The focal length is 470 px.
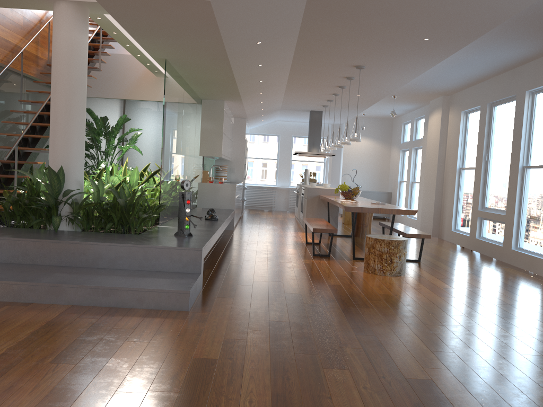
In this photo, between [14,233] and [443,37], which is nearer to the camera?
[14,233]

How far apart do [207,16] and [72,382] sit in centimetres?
284

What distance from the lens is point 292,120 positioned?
507 inches

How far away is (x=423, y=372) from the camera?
8.50 feet

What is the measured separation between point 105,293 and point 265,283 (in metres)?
1.56

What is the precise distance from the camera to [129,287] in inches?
135

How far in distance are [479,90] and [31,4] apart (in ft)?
21.3

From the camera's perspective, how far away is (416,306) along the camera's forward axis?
395cm

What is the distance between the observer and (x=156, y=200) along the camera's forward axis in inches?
229

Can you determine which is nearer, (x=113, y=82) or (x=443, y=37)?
(x=443, y=37)

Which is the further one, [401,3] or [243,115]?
[243,115]

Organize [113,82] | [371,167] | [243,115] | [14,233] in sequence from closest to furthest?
[14,233] → [113,82] → [243,115] → [371,167]

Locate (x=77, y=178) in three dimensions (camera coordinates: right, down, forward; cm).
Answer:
(-193, -25, 469)

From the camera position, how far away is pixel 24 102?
6.46 metres

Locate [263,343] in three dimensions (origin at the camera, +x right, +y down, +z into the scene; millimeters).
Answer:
(-50, 861, 2886)

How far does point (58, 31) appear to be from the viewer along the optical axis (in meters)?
4.52

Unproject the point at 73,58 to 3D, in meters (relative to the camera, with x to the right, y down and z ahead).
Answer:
(-1.91, -1.41, 4.55)

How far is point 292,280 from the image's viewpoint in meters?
4.65

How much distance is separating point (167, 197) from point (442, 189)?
18.2 ft

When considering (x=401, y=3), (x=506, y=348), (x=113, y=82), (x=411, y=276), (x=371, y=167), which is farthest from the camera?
(x=371, y=167)

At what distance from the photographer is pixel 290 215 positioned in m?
12.0

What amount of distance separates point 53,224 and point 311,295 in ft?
8.01

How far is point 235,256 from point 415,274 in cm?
214
